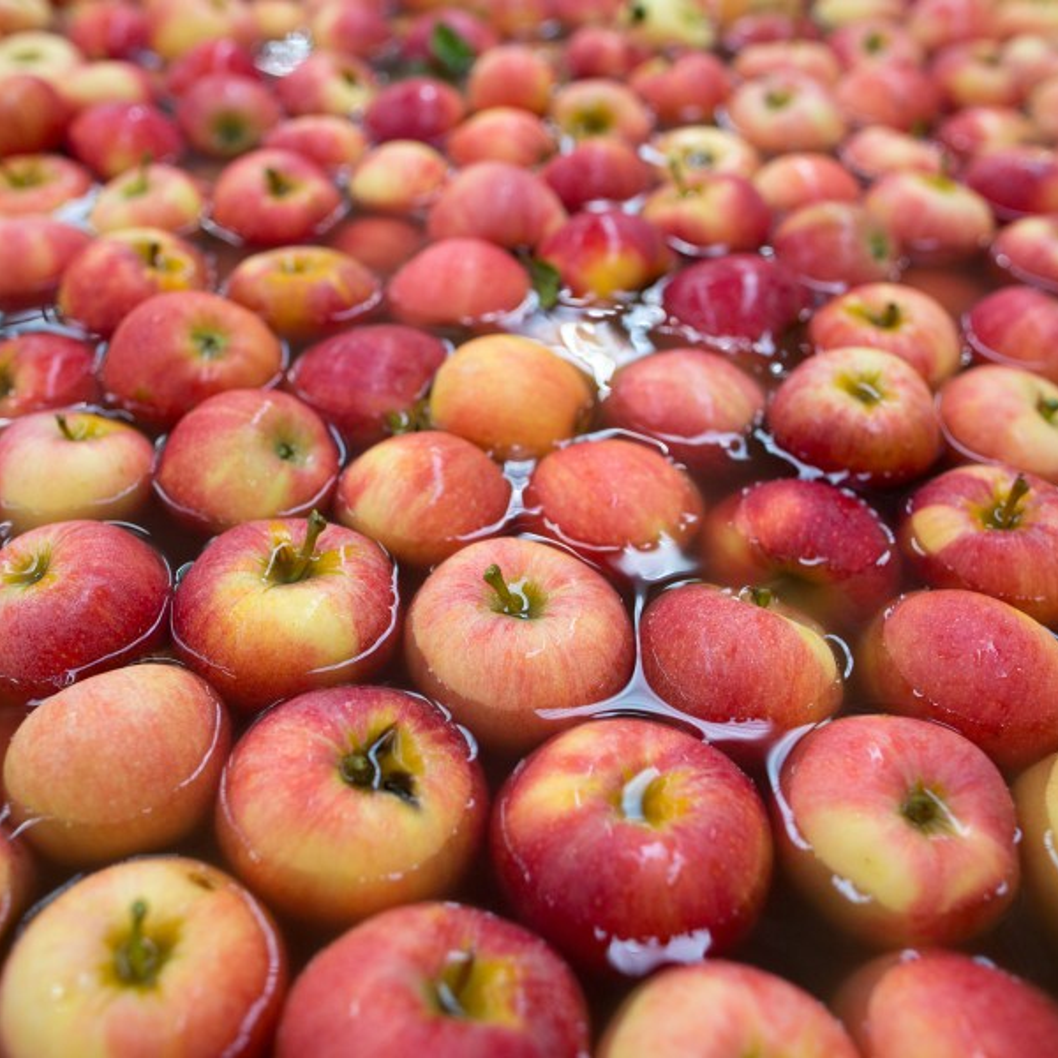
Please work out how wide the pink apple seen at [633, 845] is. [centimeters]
7.5
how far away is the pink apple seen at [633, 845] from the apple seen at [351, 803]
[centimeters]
7.4
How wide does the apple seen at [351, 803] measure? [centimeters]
7.2
